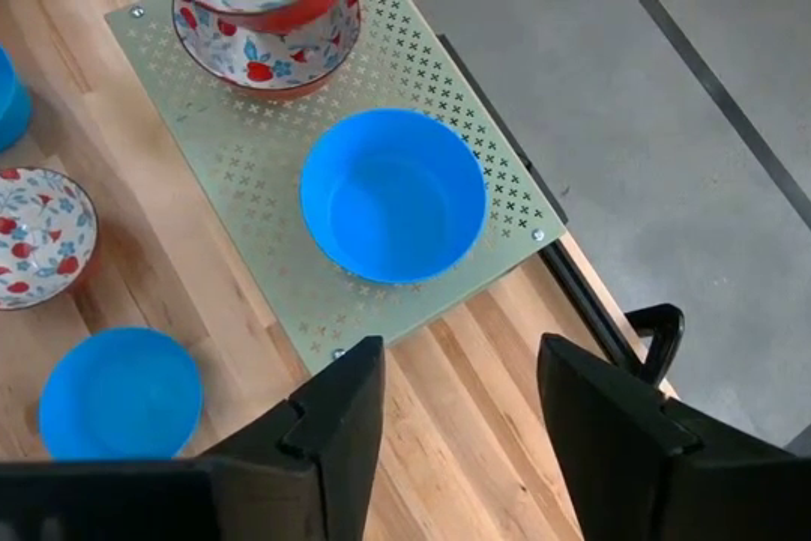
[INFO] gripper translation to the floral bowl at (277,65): 10 centimeters to the left, then 7 centimeters up, then 23 centimeters forward
